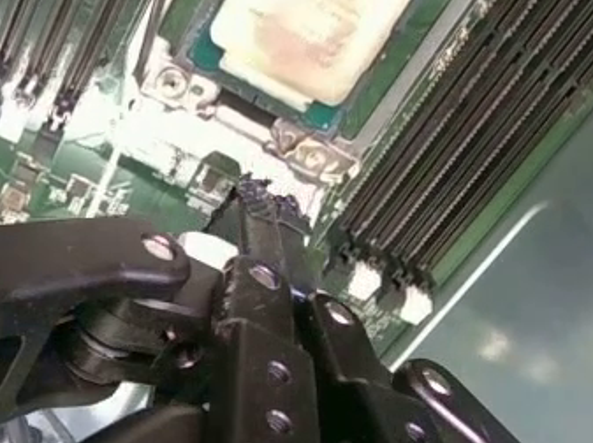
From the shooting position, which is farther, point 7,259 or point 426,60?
point 426,60

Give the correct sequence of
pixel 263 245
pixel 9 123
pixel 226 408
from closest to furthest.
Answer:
pixel 226 408
pixel 263 245
pixel 9 123

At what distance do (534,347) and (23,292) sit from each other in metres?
0.155

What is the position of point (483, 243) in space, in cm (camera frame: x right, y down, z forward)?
(6.0, 0.8, 23.6)

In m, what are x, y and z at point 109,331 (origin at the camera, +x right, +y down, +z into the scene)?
(-0.029, 0.017, 0.105)

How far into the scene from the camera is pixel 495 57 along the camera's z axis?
0.682 feet

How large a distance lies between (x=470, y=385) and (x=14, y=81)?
0.522ft

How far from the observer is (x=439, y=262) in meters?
0.237

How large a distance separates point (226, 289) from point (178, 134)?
0.284ft

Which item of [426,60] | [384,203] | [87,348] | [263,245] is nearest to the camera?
[87,348]

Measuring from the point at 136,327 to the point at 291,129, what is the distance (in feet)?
0.366

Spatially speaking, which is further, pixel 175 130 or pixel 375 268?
pixel 375 268

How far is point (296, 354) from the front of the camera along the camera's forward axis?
100 mm

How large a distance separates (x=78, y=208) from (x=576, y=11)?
0.153m

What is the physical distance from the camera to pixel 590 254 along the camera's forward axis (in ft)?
0.653

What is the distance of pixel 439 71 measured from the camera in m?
0.208

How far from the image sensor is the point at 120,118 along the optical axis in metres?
0.202

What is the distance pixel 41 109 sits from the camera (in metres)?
0.190

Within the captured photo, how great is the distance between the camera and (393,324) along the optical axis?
252mm

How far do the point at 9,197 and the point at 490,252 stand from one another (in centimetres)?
15.4

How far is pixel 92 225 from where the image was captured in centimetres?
10.9

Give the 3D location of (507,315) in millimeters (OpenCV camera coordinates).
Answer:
(62, 28, 216)

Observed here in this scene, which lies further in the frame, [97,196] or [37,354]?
[97,196]
